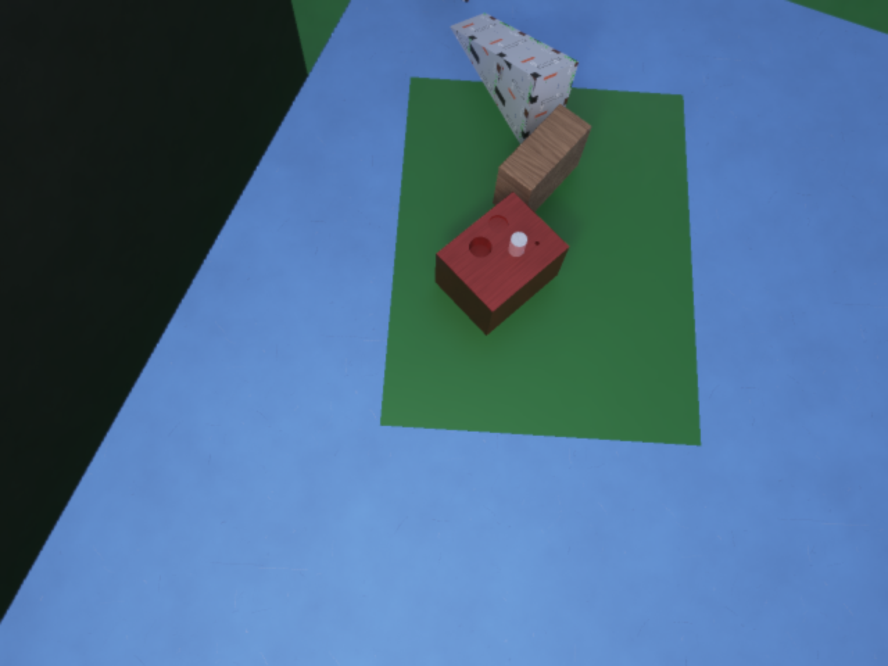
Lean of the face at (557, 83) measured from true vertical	0 degrees
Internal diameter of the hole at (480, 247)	2.1 centimeters
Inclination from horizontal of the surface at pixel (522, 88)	90 degrees
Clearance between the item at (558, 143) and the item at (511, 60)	1.0 centimeters
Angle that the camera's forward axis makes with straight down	19 degrees
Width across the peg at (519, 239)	1.4 centimeters
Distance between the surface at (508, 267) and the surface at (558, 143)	13.6 centimeters
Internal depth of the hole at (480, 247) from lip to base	1.7 centimeters
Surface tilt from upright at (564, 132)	90 degrees
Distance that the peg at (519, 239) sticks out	2.1 centimeters
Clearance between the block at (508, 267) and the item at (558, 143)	0.9 centimeters
